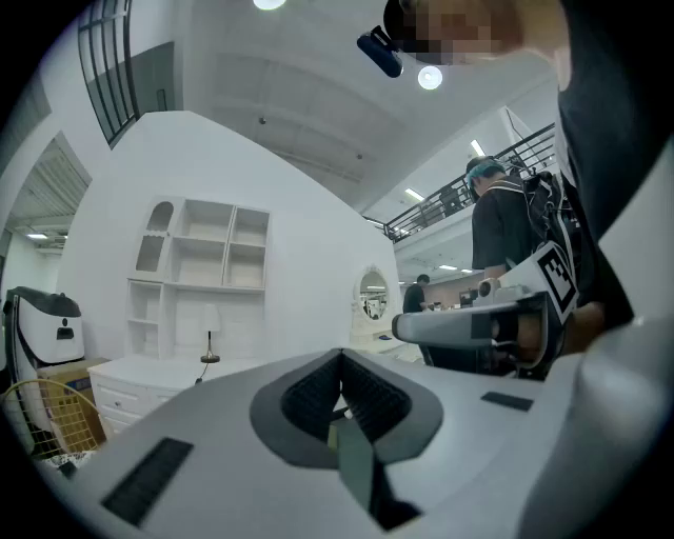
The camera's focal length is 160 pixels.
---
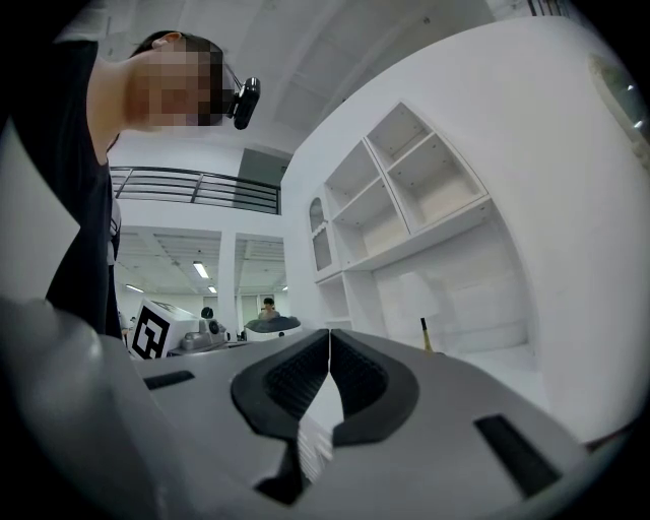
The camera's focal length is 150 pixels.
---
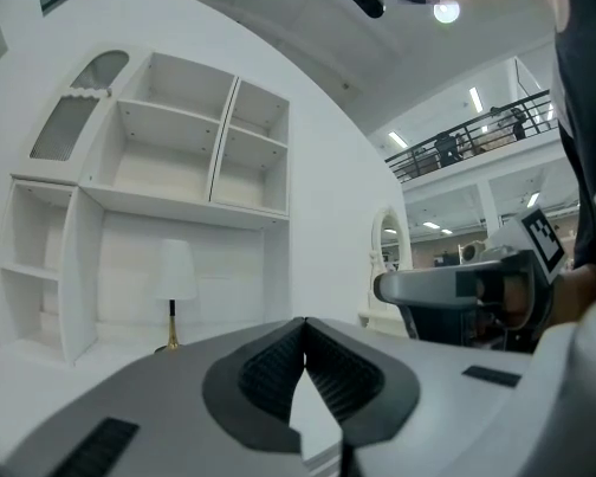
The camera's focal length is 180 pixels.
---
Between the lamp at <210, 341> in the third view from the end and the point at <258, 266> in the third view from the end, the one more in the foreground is the lamp at <210, 341> in the third view from the end.
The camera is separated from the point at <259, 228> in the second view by 2.33 meters.
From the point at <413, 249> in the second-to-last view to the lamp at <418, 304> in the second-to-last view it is 0.26 meters.
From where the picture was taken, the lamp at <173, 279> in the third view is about 0.45 meters away.
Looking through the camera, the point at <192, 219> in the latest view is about 0.64 meters away.
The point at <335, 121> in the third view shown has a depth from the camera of 1.33 meters.
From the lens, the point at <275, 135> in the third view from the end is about 3.42 meters away.
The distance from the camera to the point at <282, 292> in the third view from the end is 1.29 meters.
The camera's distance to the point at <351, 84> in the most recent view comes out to 3.64 meters.
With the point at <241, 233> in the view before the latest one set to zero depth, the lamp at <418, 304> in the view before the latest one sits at -1.65 meters.
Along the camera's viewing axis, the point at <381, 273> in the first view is 1.86 meters out.
